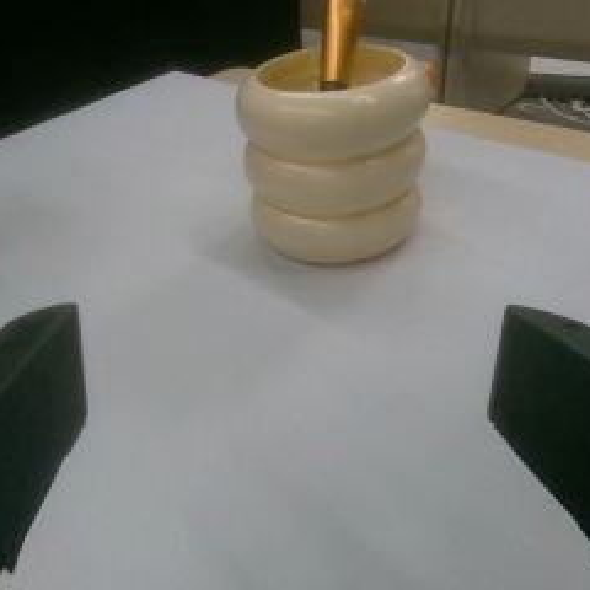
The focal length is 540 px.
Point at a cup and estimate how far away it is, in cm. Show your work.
Position in the image: (335, 158)
Opposite edges: (247, 153), (424, 153)
Size in pixels = 424 - 247 = 177 px
Real size ≈ 9.6 cm
Depth = focal length * real size / size in pixels = 540 * 9.6 / 177 = 29.3 cm
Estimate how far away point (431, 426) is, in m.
0.223
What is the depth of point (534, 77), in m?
2.049
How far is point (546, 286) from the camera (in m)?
0.279
